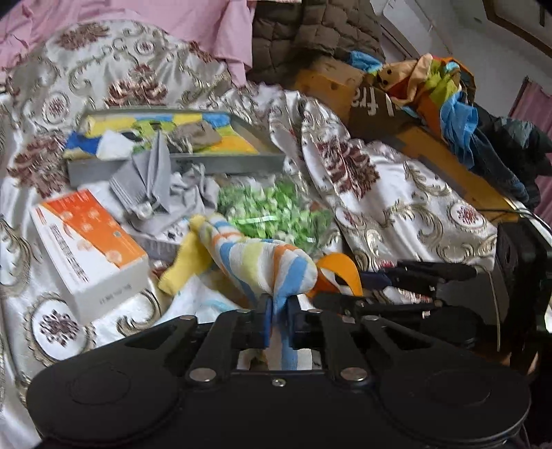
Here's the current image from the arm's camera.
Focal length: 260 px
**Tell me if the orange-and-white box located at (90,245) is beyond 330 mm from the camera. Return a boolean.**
false

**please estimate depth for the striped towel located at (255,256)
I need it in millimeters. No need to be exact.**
152

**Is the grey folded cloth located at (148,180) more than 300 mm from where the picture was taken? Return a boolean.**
false

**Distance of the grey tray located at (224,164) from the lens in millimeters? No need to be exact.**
373

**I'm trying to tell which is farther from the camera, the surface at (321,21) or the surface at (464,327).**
surface at (321,21)

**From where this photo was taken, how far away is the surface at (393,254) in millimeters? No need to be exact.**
401

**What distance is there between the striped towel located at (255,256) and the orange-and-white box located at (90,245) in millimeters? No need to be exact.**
142

